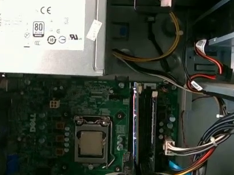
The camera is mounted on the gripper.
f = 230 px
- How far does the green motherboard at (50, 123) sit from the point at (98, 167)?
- 9.2 centimeters
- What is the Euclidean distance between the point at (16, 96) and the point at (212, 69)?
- 27.5 centimeters
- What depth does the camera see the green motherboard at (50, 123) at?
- 31.9 centimeters
